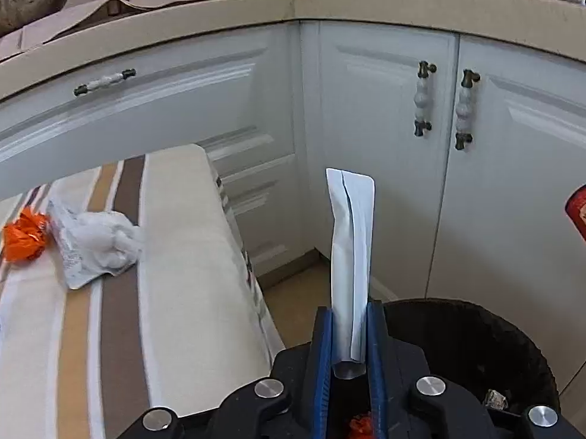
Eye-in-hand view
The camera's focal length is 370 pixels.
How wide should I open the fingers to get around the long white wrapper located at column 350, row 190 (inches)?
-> 0.5 inches
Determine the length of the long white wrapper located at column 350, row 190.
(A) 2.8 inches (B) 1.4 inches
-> A
